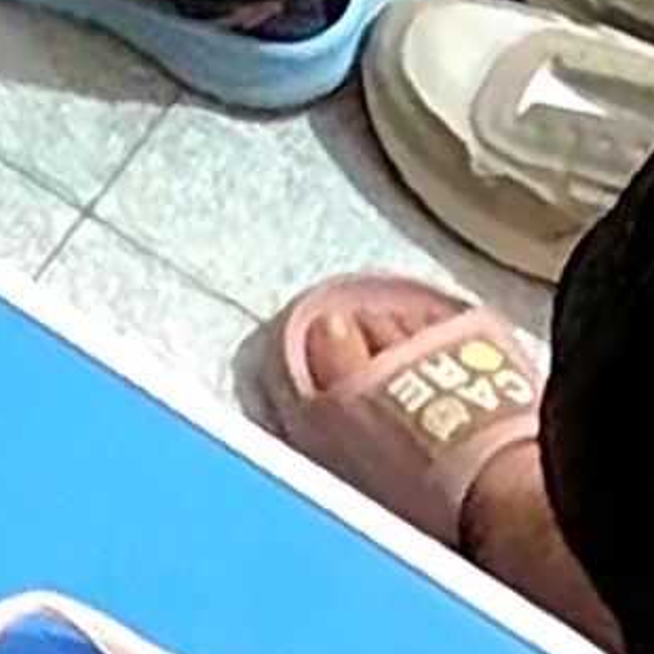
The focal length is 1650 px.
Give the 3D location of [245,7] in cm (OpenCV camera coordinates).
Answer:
(-3.8, -15.1, 77.3)

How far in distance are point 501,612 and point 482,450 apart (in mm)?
378

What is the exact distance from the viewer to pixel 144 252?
31.81 inches

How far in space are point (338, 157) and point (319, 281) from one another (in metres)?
0.069

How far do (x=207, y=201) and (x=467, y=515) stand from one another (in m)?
0.226

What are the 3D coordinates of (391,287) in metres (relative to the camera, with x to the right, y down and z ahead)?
(0.030, -0.018, 0.782)

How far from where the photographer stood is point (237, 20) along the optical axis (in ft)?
2.556

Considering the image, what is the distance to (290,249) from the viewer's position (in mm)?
817

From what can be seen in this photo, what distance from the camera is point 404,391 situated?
71.6 cm

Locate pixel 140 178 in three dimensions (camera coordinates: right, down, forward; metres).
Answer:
(-0.093, -0.074, 0.821)

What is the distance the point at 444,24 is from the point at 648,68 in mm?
97

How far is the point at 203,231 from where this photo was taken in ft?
2.679

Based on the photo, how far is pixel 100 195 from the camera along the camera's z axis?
2.677ft

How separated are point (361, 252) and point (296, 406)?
0.105 metres

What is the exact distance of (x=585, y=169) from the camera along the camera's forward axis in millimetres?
754

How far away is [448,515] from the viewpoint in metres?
0.686

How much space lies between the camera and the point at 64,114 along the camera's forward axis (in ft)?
2.737
